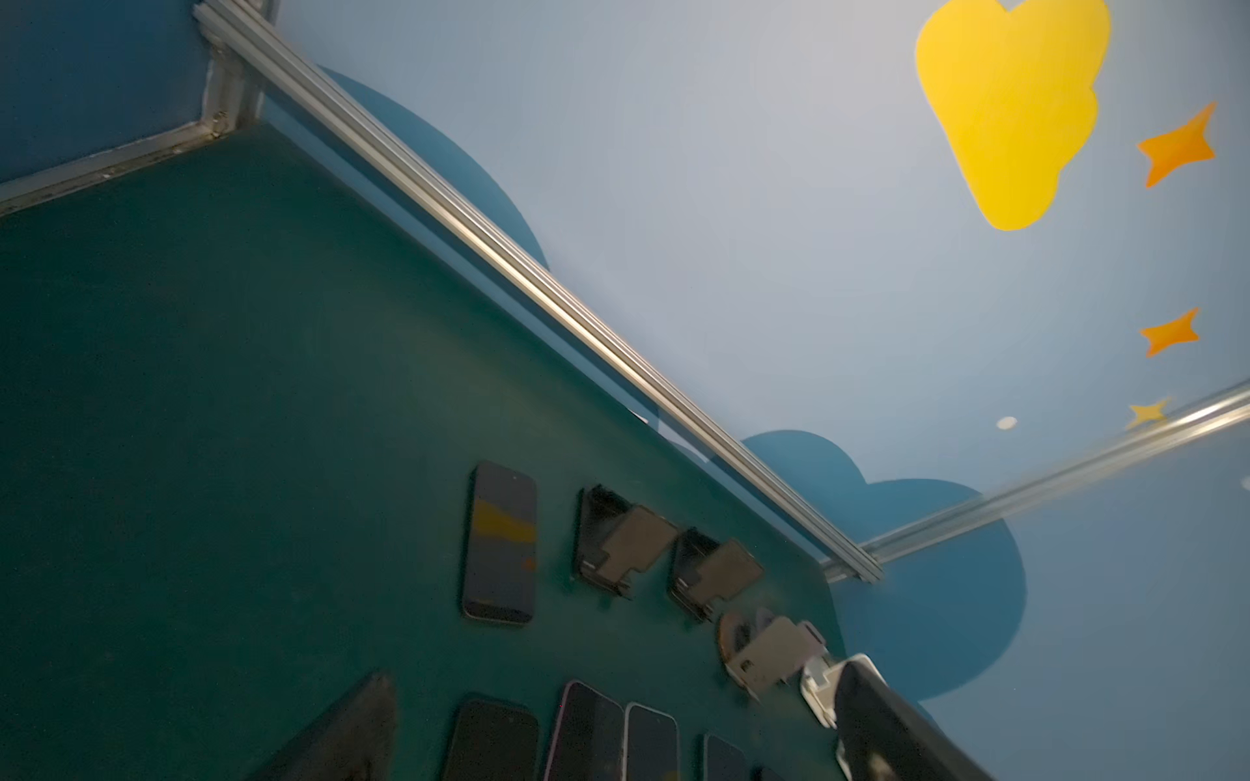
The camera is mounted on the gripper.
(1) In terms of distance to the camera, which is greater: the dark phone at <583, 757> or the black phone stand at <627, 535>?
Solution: The black phone stand, I'd say.
